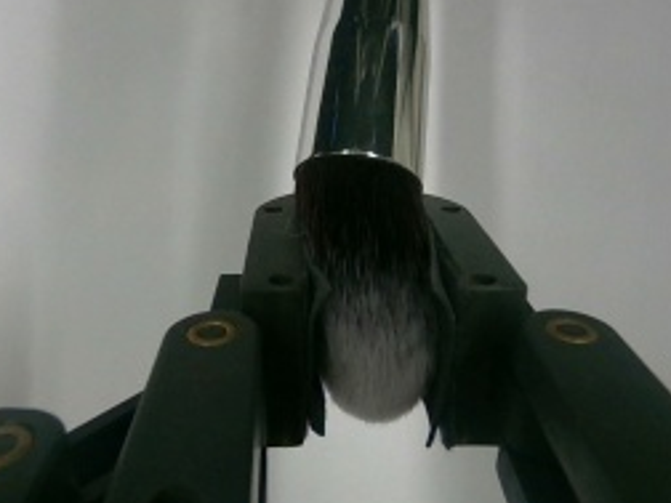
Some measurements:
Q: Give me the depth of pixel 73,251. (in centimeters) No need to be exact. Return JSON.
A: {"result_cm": 19}
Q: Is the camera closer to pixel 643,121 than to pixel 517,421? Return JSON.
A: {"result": false}
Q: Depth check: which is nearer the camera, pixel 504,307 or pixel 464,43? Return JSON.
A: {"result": "pixel 504,307"}
